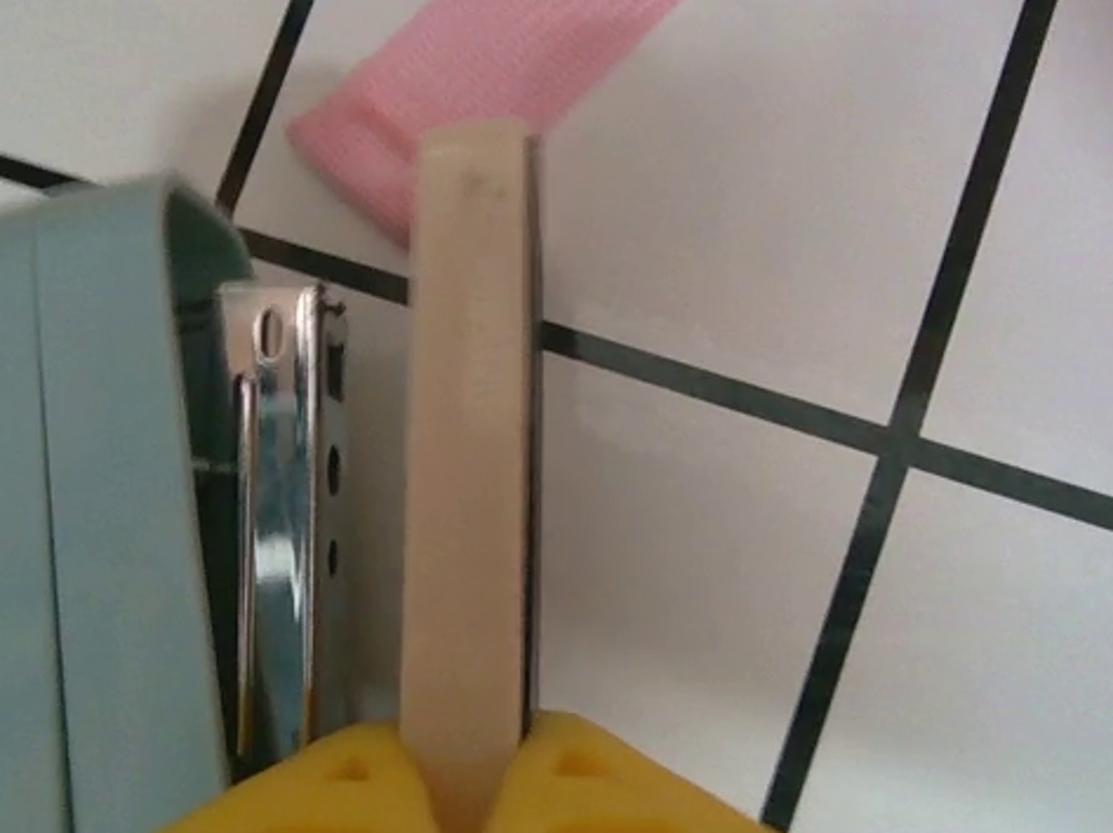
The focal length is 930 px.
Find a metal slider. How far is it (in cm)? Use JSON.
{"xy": [283, 332], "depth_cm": 10.4}
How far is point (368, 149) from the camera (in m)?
0.135
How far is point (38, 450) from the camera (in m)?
0.100
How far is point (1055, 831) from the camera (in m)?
0.108
